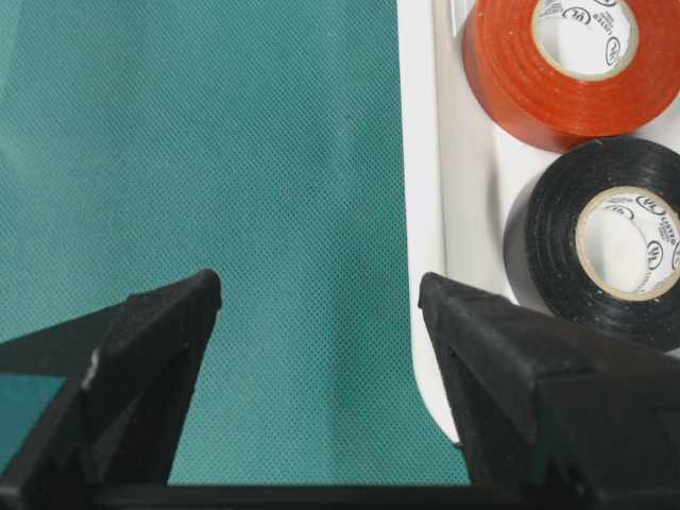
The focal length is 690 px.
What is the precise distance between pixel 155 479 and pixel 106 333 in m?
0.029

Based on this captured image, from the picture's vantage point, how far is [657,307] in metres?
0.217

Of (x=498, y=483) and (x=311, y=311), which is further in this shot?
(x=311, y=311)

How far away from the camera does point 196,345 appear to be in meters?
0.137

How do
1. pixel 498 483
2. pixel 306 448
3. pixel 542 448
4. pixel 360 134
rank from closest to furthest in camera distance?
1. pixel 542 448
2. pixel 498 483
3. pixel 306 448
4. pixel 360 134

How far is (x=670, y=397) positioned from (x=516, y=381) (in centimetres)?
2.2

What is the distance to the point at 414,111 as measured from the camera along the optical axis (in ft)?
0.636

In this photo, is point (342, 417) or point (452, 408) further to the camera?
point (342, 417)

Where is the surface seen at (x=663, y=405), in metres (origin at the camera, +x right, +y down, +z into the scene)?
(0.039, 0.017, 0.082)

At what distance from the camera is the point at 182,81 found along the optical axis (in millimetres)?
237

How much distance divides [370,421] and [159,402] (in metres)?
0.107

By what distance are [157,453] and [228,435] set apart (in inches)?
3.92

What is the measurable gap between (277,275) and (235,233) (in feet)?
0.066

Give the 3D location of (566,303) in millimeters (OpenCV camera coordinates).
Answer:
(72, 12, 214)

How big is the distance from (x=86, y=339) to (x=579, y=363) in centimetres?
7.0

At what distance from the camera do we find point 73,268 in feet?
0.726

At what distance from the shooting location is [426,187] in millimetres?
191

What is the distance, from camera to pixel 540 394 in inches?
3.59

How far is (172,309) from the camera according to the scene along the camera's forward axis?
0.120 metres

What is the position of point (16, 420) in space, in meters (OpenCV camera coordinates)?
(-0.036, 0.018, 0.078)

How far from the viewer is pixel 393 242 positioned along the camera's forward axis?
9.12 inches

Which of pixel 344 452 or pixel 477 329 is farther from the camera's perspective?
pixel 344 452

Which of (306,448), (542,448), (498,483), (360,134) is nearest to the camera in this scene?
(542,448)
